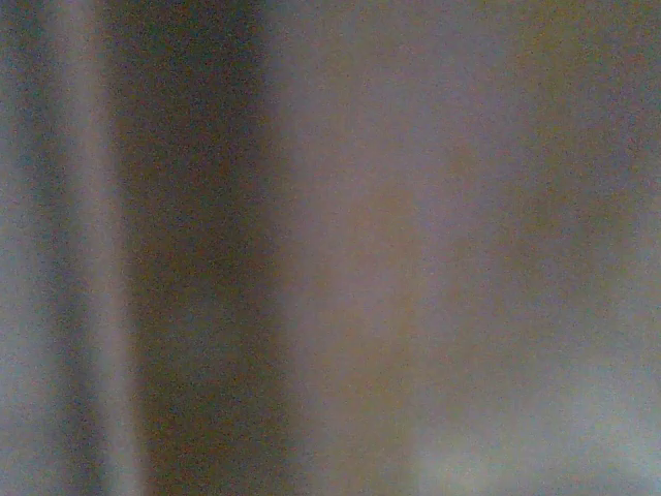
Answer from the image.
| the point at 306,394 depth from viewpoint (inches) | 3.1 |
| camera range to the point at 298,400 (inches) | 3.1 |
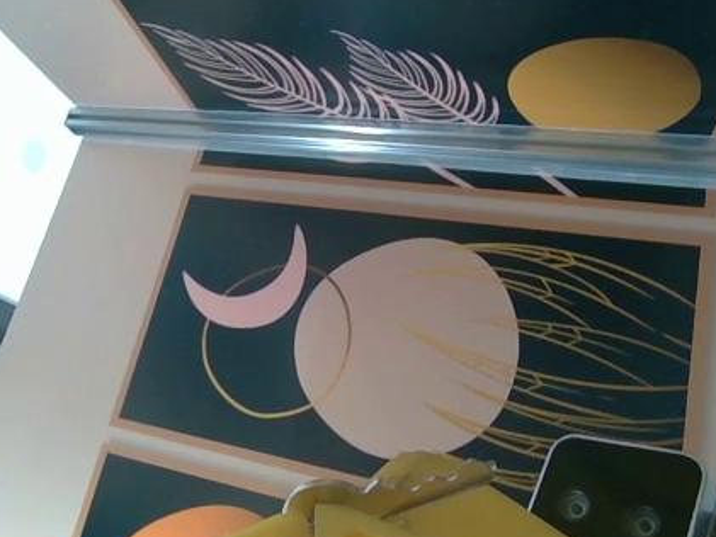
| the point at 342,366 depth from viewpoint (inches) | 29.9 |
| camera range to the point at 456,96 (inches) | 29.7 |
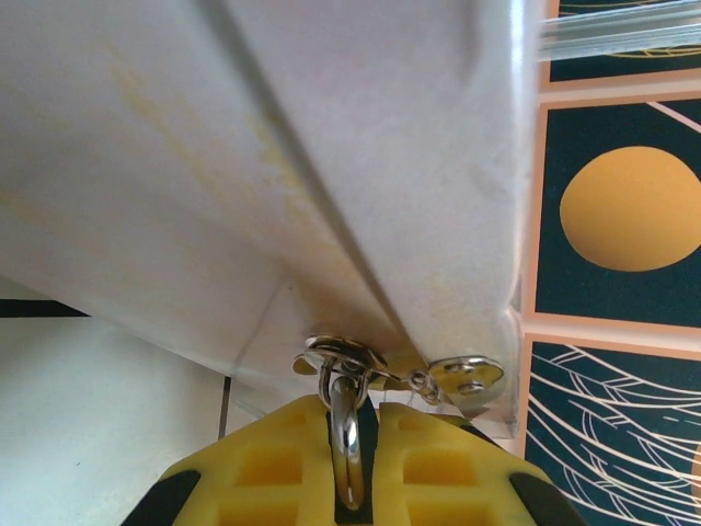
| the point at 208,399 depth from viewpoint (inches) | 6.1 |
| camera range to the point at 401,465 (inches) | 2.6 |
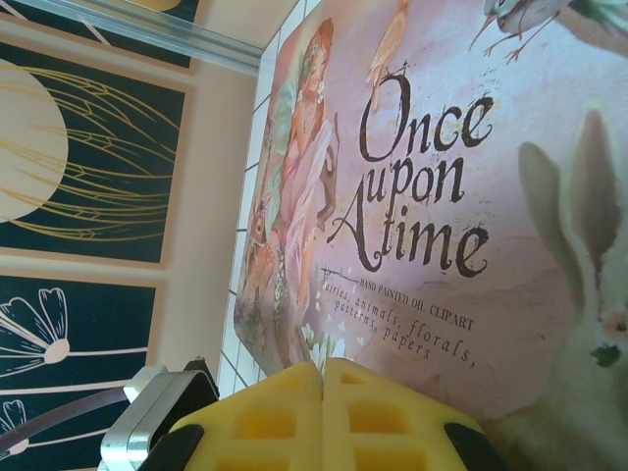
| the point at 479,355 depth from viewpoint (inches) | 2.9 |
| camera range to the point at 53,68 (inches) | 23.8 |
